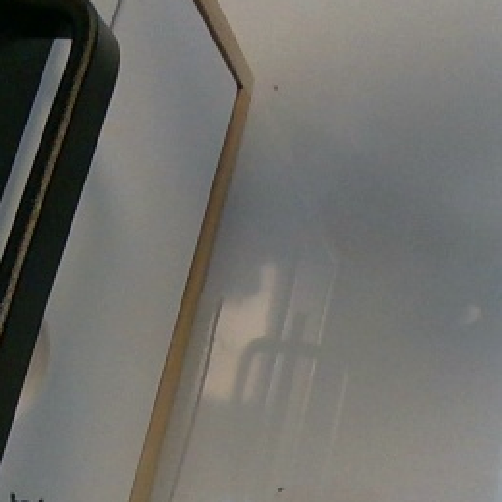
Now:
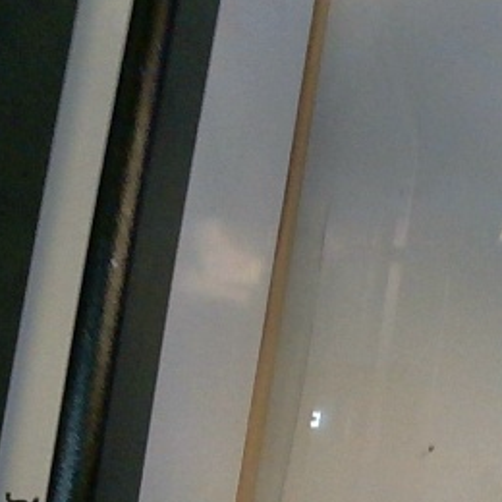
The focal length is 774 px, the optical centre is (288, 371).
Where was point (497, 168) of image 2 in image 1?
[348, 279]
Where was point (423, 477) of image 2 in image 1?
out of view
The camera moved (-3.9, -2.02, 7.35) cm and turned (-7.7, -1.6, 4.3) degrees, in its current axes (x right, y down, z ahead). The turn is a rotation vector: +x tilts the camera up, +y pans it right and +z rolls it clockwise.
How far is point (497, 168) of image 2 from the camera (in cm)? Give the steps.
Same point in image 1: (348, 279)
Lens distortion: small
Corrected for the turn = (348, 279) rotated by (7.7, 1.6, -4.3) degrees = (360, 166)
Disparity in x = 360 - 497 = -137 px
Pixels from centre = 360 - 288 = 72 px
Depth = (focal length × move right - pixels from centre × move ahead) / disparity = (774 × (-3.9) - 72 × 7.35) / (-137) = (-3018.6 - 529.2) / (-137) = -3547.8 / (-137) = 25.9 cm
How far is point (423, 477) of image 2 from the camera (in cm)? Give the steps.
Same point in image 1: out of view, so can't triangulate
Depth ≈ 25.3 cm
